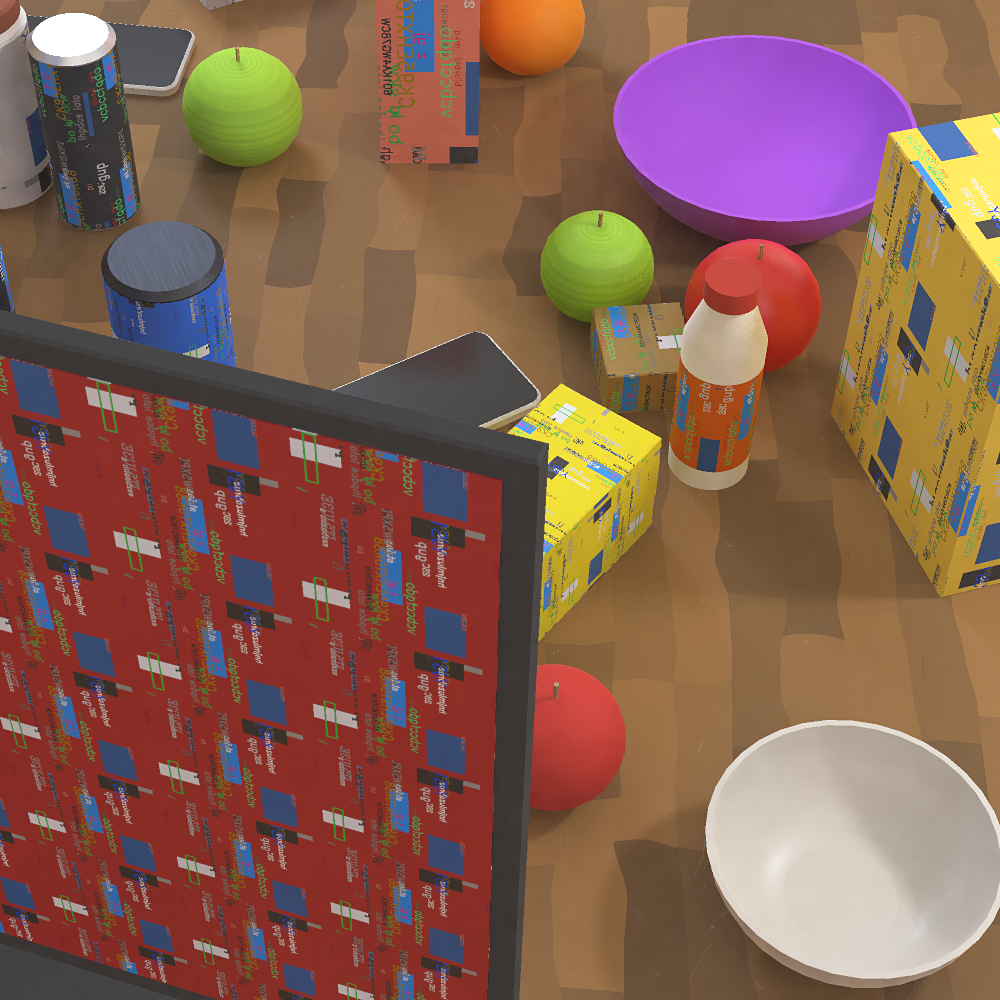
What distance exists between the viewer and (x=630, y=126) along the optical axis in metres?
1.270

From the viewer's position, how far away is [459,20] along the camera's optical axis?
122.3 centimetres

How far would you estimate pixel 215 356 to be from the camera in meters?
1.081

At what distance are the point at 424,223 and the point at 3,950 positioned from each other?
1.846 ft

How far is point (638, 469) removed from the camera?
1.034m

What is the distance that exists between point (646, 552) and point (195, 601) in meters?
0.555

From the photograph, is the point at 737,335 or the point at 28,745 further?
the point at 737,335

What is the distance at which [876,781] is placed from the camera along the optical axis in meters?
0.951

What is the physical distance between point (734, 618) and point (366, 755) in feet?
1.633

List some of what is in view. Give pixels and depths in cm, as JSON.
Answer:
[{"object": "bottle", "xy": [719, 379], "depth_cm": 104.7}, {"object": "box", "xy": [637, 355], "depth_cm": 114.0}]

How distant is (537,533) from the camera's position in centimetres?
48.6

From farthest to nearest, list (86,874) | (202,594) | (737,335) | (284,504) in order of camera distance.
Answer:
1. (737,335)
2. (86,874)
3. (202,594)
4. (284,504)

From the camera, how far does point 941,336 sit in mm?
992

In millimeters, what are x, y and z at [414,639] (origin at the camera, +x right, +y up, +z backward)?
(-23, -38, -531)

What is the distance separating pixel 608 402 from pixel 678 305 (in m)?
0.079

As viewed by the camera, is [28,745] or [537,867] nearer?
[28,745]

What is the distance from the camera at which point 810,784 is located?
954 mm

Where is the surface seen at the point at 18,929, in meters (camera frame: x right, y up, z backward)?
(-0.184, -0.164, -0.744)
